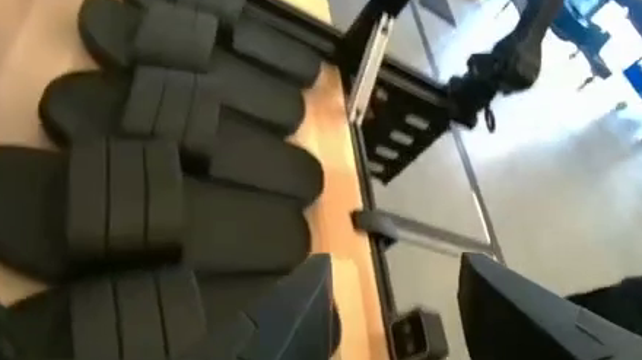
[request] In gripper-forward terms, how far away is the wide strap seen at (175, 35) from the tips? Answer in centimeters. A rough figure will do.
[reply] 38
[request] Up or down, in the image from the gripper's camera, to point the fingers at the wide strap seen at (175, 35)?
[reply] up
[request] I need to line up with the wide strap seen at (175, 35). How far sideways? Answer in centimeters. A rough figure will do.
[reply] left by 19
